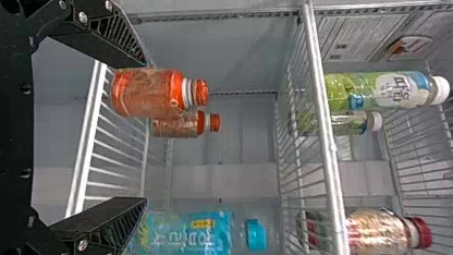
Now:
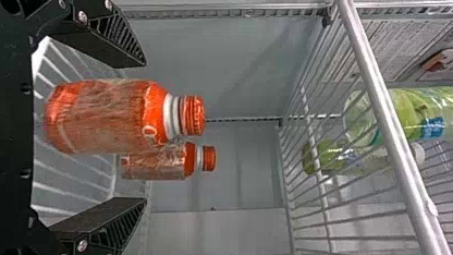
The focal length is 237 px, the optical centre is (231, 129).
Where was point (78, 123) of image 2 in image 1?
[131, 98]
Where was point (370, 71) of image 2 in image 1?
[314, 63]
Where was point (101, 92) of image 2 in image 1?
[144, 78]
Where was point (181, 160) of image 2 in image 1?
[194, 123]
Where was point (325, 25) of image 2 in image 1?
[298, 24]
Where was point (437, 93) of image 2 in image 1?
[364, 77]
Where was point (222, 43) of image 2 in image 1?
[223, 35]
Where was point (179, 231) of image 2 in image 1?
[194, 179]
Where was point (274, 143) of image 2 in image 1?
[271, 111]
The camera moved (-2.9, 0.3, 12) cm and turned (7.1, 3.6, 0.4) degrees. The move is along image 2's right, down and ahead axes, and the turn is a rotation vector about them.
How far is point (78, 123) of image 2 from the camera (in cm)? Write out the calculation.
Same point in image 1: (131, 98)
Lens distortion: small
Corrected for the turn = (131, 98) rotated by (-7.1, -3.6, -0.4) degrees = (114, 128)
Parallax in x = 114 − 78 = 36 px
Pixels from centre = 114 − 231 = -117 px
Depth = (focal length × move right − pixels from centre × move ahead) ÷ parallax = (237 × (-2.9) − (-117) × 12) ÷ 36 = (-687.3 − (-1404)) ÷ 36 = 716.7 ÷ 36 = 19.9 cm
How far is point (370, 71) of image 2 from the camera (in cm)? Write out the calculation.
Same point in image 1: (314, 63)
Lens distortion: small
Corrected for the turn = (314, 63) rotated by (-7.1, -3.6, -0.4) degrees = (295, 94)
Parallax in x = 295 − 370 = -75 px
Pixels from centre = 295 − 231 = 64 px
Depth = (focal length × move right − pixels from centre × move ahead) ÷ parallax = (237 × (-2.9) − 64 × 12) ÷ (-75) = (-687.3 − 768) ÷ (-75) = -1455.3 ÷ (-75) = 19.4 cm
